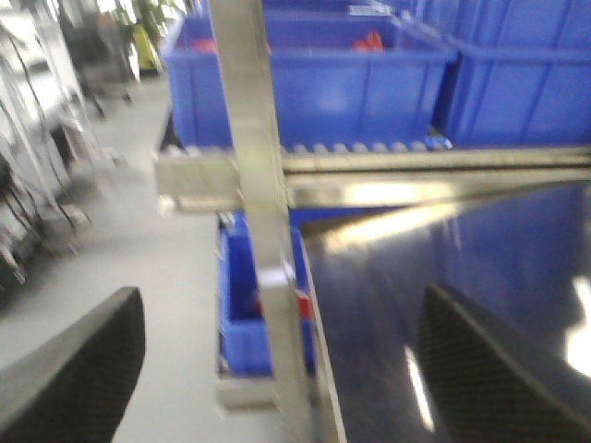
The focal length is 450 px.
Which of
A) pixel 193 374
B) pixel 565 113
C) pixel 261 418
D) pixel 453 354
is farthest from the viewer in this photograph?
pixel 193 374

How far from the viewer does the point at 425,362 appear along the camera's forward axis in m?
0.12

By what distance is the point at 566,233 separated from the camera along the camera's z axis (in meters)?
0.64

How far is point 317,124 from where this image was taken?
0.79 meters

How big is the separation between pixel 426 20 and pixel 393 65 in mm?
220

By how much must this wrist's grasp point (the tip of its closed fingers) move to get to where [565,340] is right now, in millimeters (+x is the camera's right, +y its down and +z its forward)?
(291, 114, 358)

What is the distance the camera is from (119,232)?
2.21 metres

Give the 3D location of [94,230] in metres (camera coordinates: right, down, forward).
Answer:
(-0.933, 0.143, 2.249)

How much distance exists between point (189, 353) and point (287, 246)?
38.79 inches

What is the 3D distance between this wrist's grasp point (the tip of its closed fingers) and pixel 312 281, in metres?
0.47

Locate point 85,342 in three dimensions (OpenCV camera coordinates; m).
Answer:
(-0.038, 0.027, 0.088)

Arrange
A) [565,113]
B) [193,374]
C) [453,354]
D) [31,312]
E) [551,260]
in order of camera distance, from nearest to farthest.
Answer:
[453,354] → [551,260] → [565,113] → [193,374] → [31,312]

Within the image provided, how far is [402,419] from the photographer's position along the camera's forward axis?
16.61 inches

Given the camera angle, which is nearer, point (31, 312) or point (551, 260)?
point (551, 260)

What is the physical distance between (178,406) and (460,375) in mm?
1449

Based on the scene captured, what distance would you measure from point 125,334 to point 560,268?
0.60m

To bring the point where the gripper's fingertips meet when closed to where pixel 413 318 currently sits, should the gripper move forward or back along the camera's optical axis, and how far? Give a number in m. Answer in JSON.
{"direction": "forward", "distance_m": 0.404}

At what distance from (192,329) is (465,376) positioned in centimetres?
163.7

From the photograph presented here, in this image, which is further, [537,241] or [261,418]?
[261,418]

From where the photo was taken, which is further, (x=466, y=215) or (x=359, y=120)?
(x=359, y=120)

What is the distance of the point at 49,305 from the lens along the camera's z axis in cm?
182.1

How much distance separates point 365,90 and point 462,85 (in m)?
0.16

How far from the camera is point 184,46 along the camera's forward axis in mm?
841

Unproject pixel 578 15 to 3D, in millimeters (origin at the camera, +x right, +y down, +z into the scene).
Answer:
(443, -281, 694)

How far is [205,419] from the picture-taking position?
1.34m

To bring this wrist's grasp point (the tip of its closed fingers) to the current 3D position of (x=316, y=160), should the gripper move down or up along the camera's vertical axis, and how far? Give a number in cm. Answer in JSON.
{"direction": "up", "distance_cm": 9.5}

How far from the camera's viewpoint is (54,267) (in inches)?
79.87
